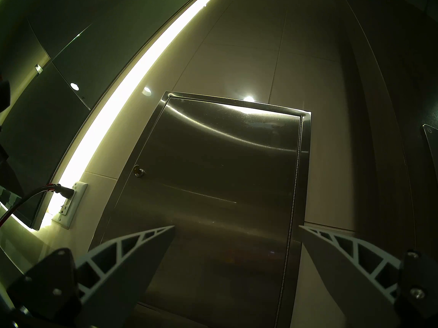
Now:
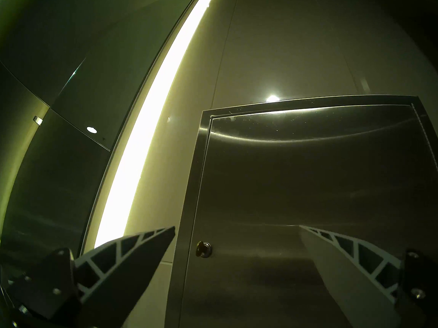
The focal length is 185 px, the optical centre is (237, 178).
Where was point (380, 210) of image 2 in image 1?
[248, 172]
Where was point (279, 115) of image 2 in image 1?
[212, 105]
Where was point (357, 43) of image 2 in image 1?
[292, 67]
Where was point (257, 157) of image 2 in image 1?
[189, 128]
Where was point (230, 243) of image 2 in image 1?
[155, 173]
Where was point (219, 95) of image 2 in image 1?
[181, 83]
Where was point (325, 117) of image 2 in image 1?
[240, 114]
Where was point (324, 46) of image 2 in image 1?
[266, 65]
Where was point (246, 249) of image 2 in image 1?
[164, 178]
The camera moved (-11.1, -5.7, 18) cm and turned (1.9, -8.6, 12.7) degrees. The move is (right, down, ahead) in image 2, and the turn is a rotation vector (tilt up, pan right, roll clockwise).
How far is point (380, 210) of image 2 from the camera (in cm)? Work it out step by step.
Same point in image 1: (248, 172)
Lens distortion: too large to triangulate
Estimated depth ≈ 23.0 cm
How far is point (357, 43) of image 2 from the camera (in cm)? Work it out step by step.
Same point in image 1: (292, 67)
Lens distortion: too large to triangulate
Estimated depth ≈ 37.9 cm
